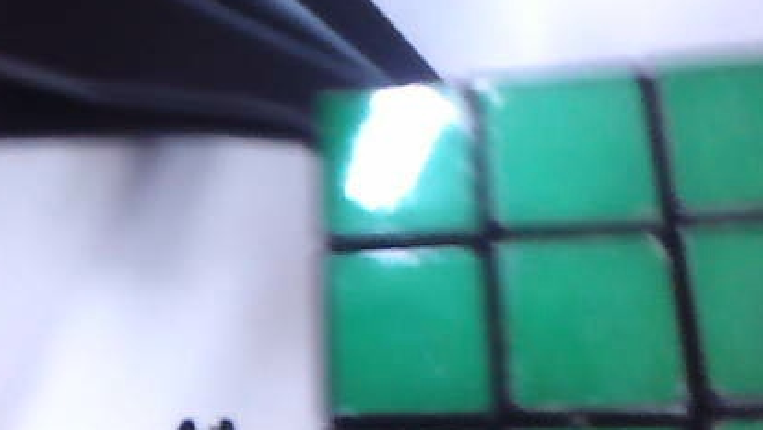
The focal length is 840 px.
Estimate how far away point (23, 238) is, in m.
0.171
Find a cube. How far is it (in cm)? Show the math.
Pixel: (410, 353)
Edges: (406, 250), (410, 412)
Apparent span = sqrt((410 - 406)**2 + (412 - 250)**2) = 162 px
Real span ~ 1.7 cm
Depth = focal length * real span / apparent span = 840 * 1.7 / 162 = 8.8 cm
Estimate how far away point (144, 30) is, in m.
0.112
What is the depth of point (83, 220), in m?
0.170
